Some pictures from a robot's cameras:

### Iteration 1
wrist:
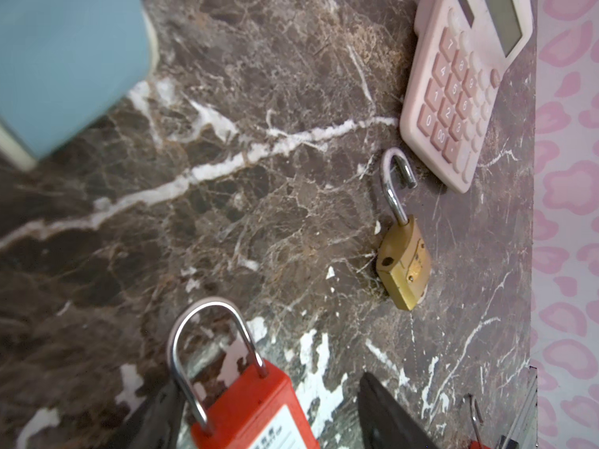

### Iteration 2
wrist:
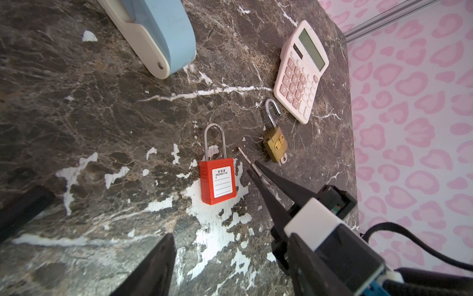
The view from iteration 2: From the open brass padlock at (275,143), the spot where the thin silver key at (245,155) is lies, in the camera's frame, 5.0 cm to the left, 1.7 cm down and 2.3 cm back.
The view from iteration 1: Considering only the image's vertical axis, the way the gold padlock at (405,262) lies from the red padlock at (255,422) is up.
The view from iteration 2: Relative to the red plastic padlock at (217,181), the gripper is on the right.
